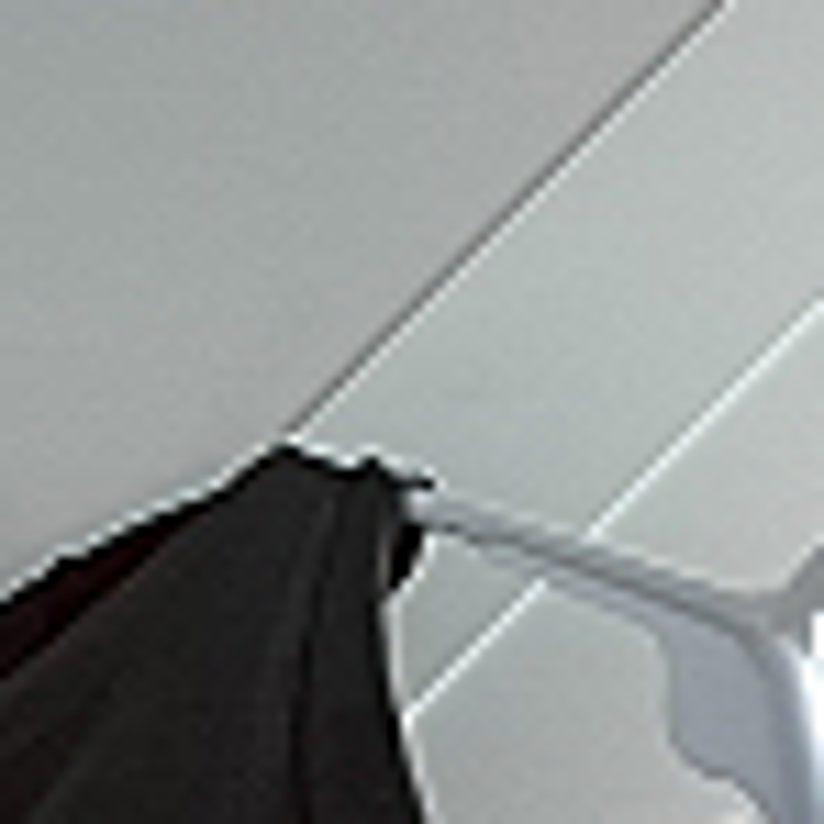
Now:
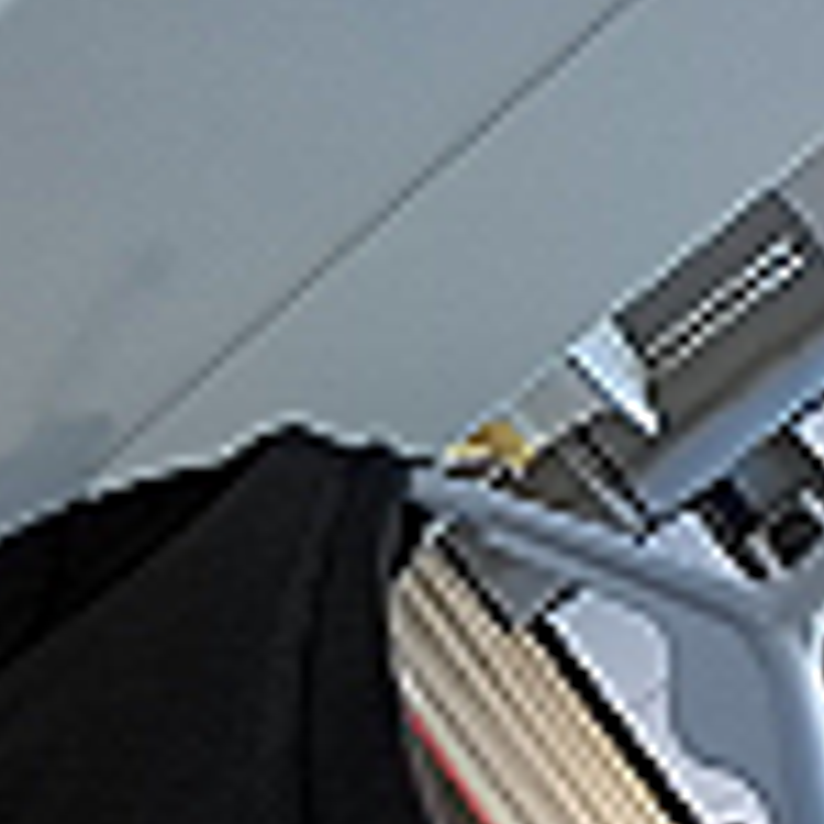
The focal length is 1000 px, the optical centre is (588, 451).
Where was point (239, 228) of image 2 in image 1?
out of view
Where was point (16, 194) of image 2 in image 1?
out of view
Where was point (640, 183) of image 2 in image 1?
out of view
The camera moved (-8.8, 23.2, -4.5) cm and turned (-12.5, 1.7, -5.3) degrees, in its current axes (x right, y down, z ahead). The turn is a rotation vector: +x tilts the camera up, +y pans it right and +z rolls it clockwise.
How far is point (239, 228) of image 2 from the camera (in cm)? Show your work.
Same point in image 1: out of view, so can't triangulate
Depth ~ 44.2 cm
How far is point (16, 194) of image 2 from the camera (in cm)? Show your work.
Same point in image 1: out of view, so can't triangulate
Depth ~ 45.0 cm
